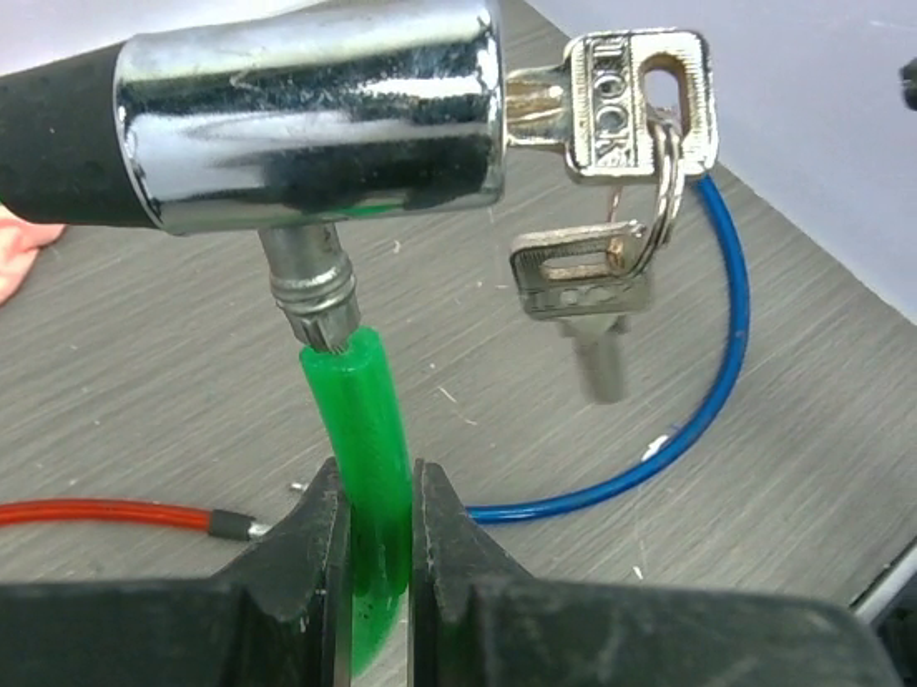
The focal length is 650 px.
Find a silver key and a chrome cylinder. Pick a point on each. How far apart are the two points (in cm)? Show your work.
Silver key: pixel (608, 65), depth ≈ 7.1 cm
Chrome cylinder: pixel (331, 115), depth ≈ 6.4 cm
Gap in the image plane ≈ 3.1 cm
Depth gap = 7.1 - 6.4 = 0.7 cm
Distance = √(gap in the image plane² + depth gap²) = √(3.1² + 0.7²) = 3.2 cm
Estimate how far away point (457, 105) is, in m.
0.063
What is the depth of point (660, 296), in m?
0.528
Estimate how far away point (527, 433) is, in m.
0.454
